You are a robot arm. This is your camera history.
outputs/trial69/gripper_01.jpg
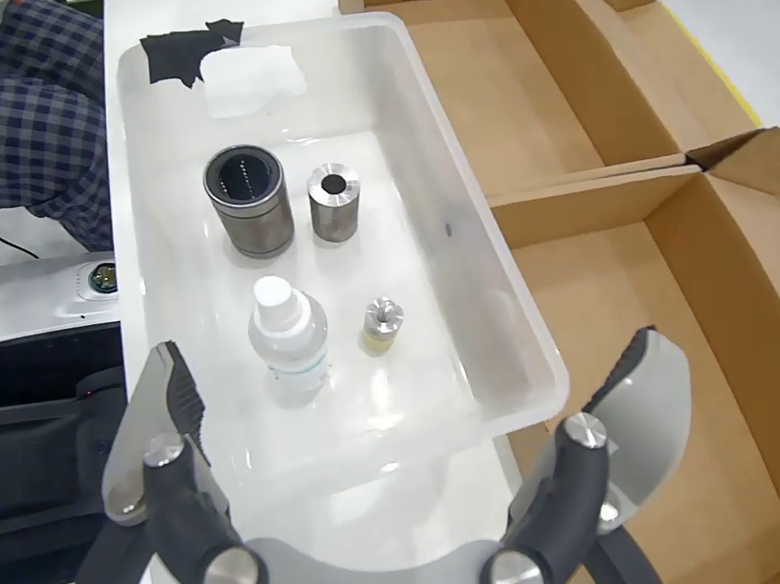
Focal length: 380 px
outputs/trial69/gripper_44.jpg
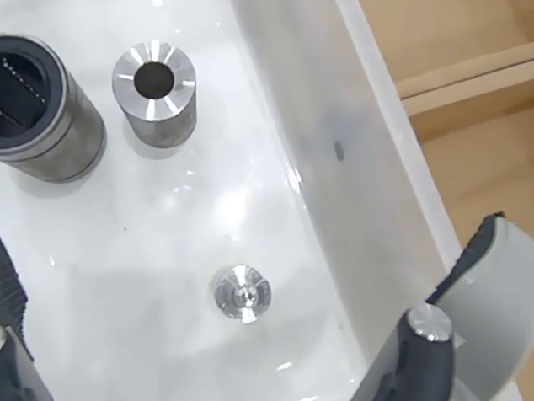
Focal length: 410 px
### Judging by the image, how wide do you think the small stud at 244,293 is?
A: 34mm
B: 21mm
A

